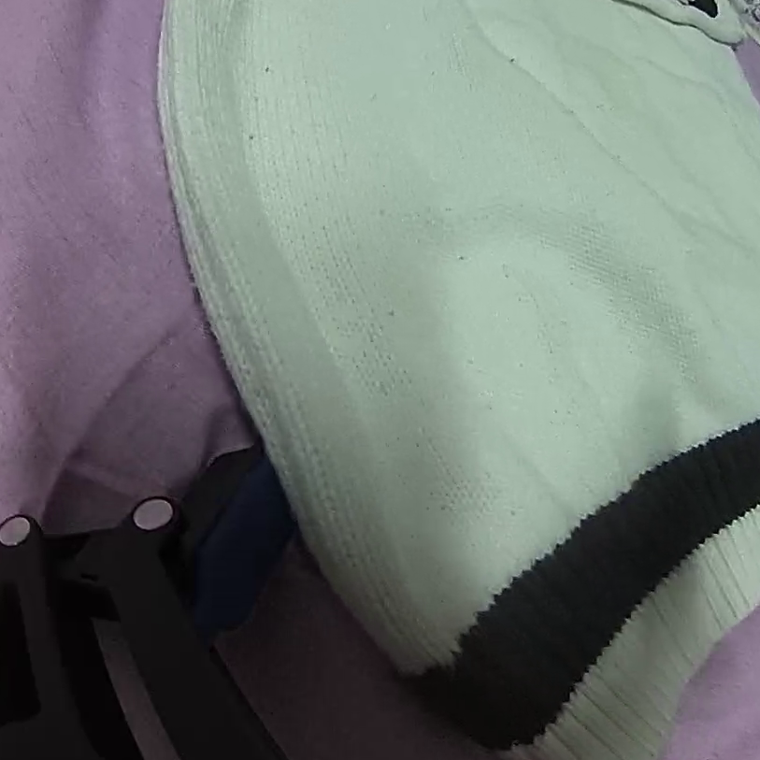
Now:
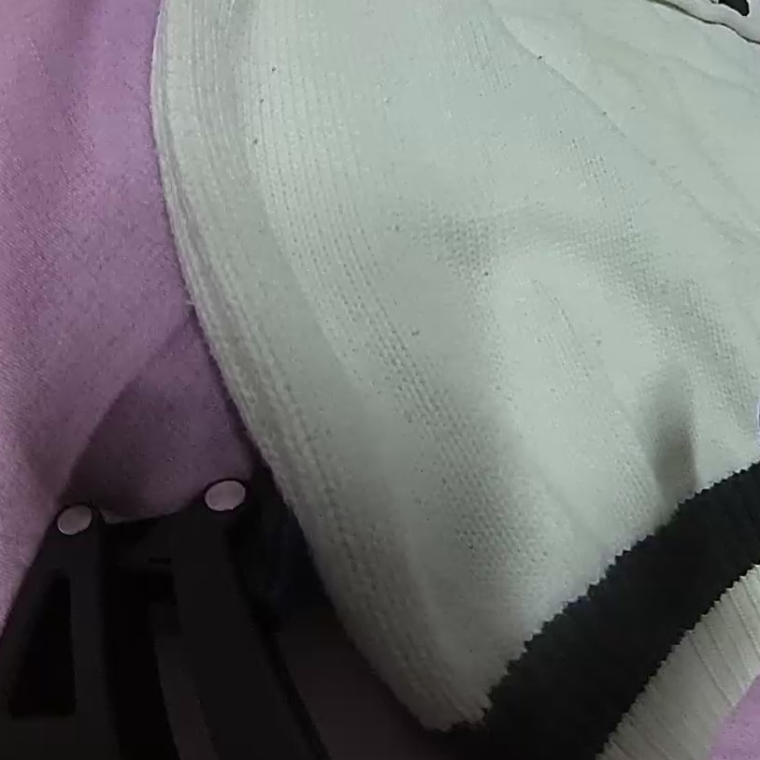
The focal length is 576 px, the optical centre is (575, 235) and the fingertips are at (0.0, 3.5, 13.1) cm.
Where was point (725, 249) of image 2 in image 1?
[685, 239]
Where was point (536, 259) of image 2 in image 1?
[506, 245]
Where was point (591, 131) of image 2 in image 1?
[559, 128]
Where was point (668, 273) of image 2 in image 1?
[629, 260]
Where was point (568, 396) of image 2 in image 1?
[535, 371]
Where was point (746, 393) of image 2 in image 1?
[703, 372]
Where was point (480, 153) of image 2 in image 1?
[457, 149]
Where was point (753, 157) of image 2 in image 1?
[717, 154]
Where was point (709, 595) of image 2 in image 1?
[669, 559]
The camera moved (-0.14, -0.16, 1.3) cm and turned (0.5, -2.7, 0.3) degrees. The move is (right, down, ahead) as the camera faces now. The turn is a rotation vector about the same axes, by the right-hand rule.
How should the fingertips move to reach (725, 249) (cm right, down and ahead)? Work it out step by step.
Match in image 1: (685, 239)
Lens distortion: too large to triangulate
Depth by eye ~ 17.7 cm
Right of the camera = (x - centre x) * depth / focal length = (725 - 575) * 17.7 / 576 = 4.6 cm
Down from the camera = (y - centre y) * depth / focal length = (249 - 235) * 17.7 / 576 = 0.4 cm
Offset = (right, down, depth) - fingertips = (4.6, 0.4, 17.7) - (0.0, 3.5, 13.1) = (4.6, -3.1, 4.6) cm
Between the fingers? no
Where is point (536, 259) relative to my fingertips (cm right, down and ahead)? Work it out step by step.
Match in image 1: (506, 245)
Lens distortion: small
Without the rotation = (506, 245) rotated by (-0.5, 2.7, -0.3) degrees = (533, 250)
Parallax in y = 250 - 259 = -9 px, too small to triangulate
Depth by eye ~ 13.6 cm
Right of the camera = (x - centre x) * depth / focal length = (536 - 575) * 13.6 / 576 = -0.9 cm
Down from the camera = (y - centre y) * depth / focal length = (259 - 235) * 13.6 / 576 = 0.6 cm
Offset = (right, down, depth) - fingertips = (-0.9, 0.6, 13.6) - (0.0, 3.5, 13.1) = (-0.9, -2.9, 0.5) cm
Between the fingers? no
